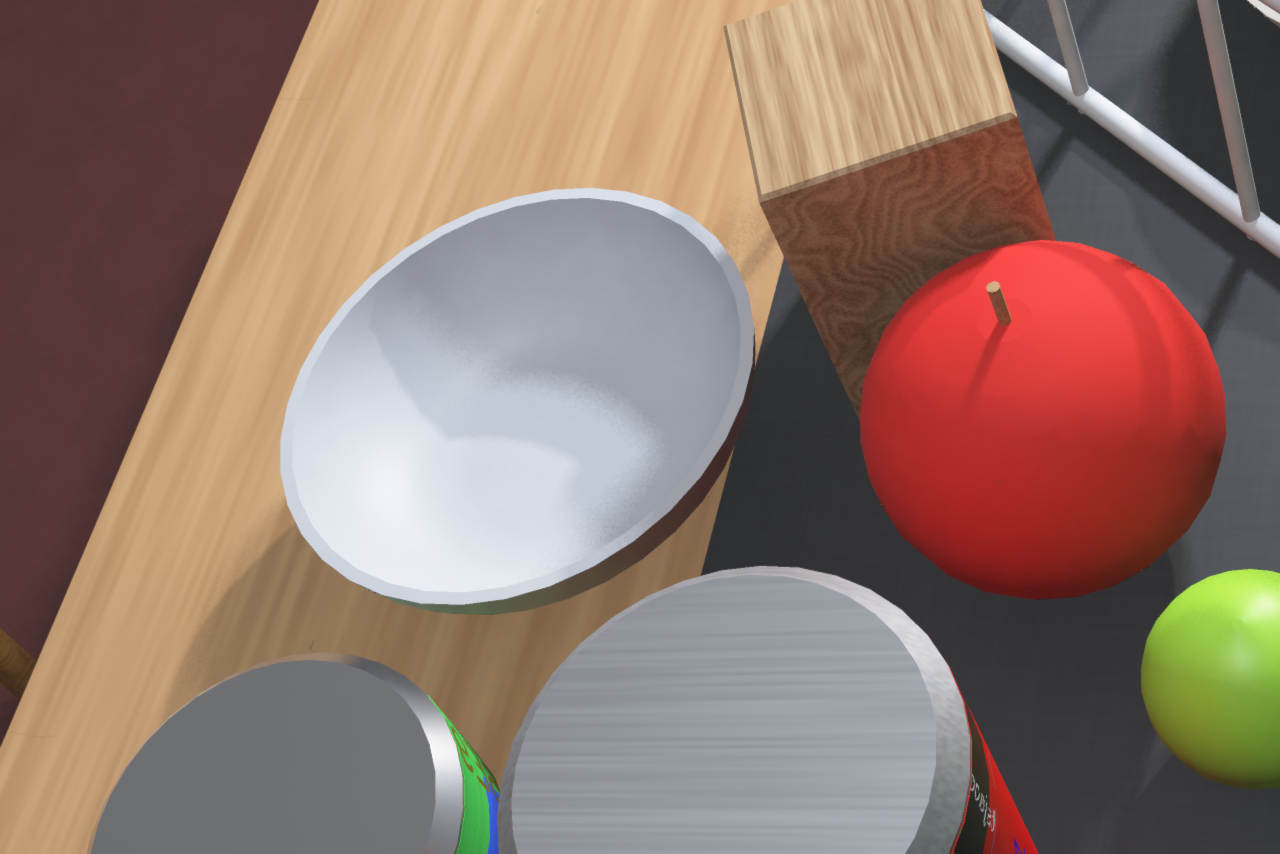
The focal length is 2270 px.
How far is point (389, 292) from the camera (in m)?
0.539
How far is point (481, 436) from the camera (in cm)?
53.5
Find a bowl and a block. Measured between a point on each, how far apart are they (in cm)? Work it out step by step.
Bowl: pixel (521, 402), depth: about 53.6 cm
Block: pixel (880, 154), depth: about 43.8 cm
Difference in the image plane: about 8.8 cm
Depth difference = 53.6 - 43.8 = 9.8 cm
Straight-line distance = sqrt(difference in the image plane^2 + depth difference^2) = sqrt(8.8^2 + 9.8^2) = 13.2 cm
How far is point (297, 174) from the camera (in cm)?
62.0
